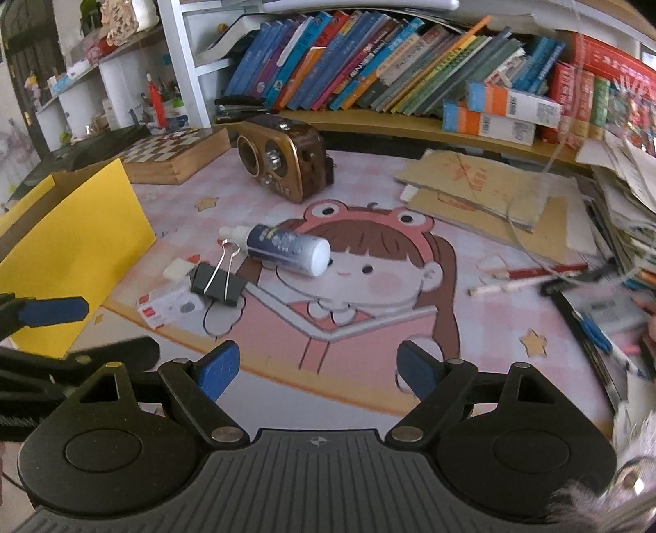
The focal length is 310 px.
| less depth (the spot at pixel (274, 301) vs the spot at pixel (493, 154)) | the spot at pixel (274, 301) |
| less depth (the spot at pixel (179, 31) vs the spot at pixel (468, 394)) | the spot at pixel (468, 394) |
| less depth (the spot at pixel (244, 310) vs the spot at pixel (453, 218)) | the spot at pixel (244, 310) |
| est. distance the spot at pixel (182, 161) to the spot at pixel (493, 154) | 48.8 centimetres |
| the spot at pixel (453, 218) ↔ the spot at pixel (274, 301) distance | 20.0 centimetres |
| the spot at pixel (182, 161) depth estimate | 44.2 centimetres |
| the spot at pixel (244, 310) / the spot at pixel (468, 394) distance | 20.5 centimetres |
